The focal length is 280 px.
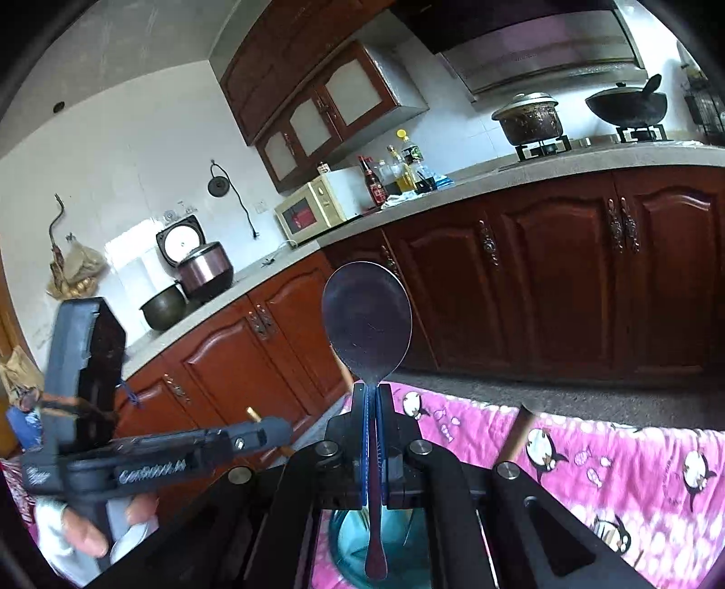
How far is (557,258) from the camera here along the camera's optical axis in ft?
2.096

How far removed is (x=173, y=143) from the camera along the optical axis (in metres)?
1.157

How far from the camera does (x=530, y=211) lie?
2.036ft

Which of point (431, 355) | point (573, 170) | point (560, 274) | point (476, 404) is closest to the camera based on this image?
point (476, 404)

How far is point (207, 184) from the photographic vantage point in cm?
135.9

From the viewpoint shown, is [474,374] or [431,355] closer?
[474,374]

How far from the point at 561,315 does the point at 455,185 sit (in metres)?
0.513

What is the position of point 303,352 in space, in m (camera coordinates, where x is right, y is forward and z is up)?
(-0.274, 1.222, -0.138)

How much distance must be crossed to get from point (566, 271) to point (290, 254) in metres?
1.060

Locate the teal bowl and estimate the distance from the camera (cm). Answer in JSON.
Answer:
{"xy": [345, 534], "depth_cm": 17.8}

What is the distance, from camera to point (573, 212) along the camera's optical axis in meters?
0.536

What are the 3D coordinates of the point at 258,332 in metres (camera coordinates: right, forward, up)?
(-0.434, 1.081, -0.044)

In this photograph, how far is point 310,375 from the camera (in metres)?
1.244

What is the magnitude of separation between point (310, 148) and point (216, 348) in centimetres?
114.7

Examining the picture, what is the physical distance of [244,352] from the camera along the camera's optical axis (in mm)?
1038

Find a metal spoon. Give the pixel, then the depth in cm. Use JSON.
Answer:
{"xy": [366, 316], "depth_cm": 11.3}

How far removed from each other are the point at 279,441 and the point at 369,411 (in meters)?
0.088

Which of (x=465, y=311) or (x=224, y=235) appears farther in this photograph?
(x=224, y=235)

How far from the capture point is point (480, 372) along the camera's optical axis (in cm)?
108.5
